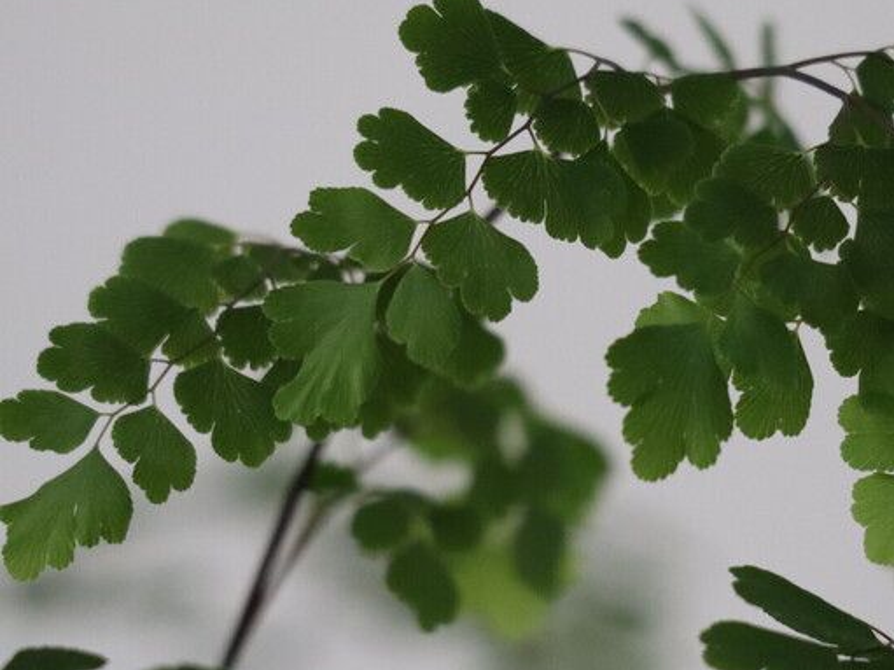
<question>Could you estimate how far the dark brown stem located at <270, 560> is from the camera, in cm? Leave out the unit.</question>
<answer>25.4</answer>
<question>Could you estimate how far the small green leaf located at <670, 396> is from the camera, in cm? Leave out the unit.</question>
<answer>20.0</answer>
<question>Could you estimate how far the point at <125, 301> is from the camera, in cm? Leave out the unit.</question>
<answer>21.0</answer>
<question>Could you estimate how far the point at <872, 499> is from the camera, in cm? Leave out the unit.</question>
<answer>20.3</answer>
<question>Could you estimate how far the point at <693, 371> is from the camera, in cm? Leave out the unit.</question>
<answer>19.9</answer>
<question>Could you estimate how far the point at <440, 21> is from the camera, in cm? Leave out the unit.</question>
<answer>20.2</answer>
